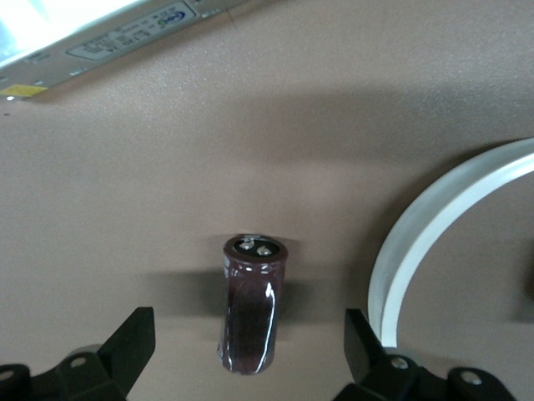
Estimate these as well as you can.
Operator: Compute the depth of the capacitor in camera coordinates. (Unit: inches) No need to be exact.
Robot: About 6in.
